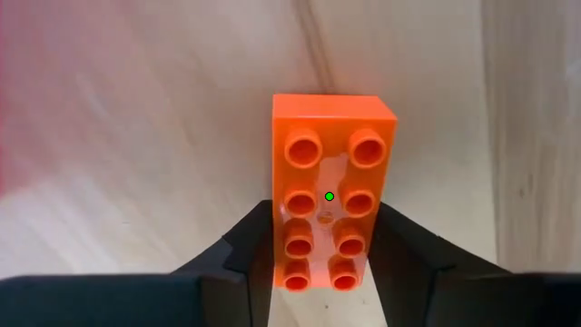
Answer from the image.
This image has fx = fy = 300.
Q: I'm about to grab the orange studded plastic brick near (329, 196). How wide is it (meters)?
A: 0.032
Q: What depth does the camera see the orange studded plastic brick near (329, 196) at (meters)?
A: 0.089
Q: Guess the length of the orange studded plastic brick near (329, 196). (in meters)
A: 0.065
